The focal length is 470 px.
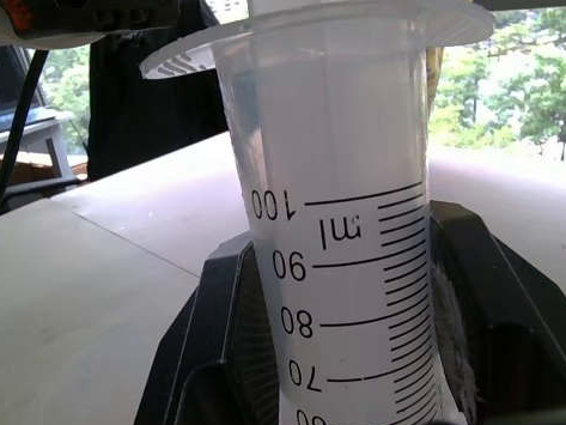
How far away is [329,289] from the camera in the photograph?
3.09 inches

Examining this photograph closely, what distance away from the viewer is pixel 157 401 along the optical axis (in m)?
0.06

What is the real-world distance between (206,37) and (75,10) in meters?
0.05

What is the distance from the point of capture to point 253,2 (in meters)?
0.08

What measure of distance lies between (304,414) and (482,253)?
0.04 metres

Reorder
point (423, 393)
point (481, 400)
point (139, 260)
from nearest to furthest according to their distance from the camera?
point (481, 400) → point (423, 393) → point (139, 260)

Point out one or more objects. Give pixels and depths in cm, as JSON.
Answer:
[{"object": "graduated barrel", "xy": [339, 256], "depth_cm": 7.7}]

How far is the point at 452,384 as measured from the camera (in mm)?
81

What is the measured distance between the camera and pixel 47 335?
1.022 ft

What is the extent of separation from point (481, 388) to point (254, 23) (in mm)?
63

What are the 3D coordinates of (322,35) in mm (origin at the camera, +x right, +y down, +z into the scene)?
(6, -27, 71)

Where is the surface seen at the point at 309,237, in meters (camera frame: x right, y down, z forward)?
(0.004, 0.004, 0.077)

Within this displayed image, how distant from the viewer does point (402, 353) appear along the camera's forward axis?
84mm

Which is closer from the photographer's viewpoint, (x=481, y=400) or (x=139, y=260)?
(x=481, y=400)

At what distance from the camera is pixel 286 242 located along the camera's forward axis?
7.9 cm

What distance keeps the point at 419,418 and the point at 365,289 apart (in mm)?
31

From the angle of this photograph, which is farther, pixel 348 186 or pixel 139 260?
pixel 139 260

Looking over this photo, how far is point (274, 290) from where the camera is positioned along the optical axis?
0.274ft
